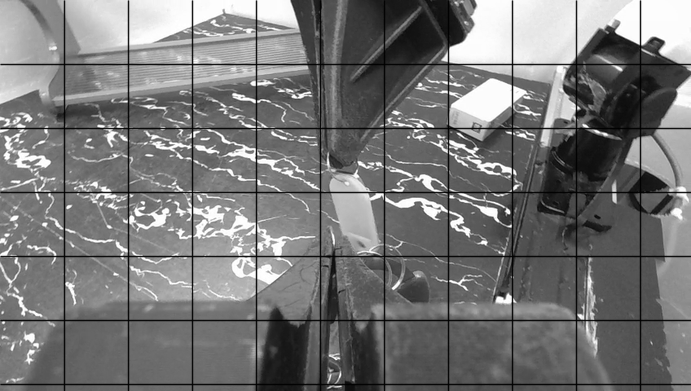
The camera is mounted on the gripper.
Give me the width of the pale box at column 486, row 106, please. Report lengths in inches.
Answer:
2.5in.
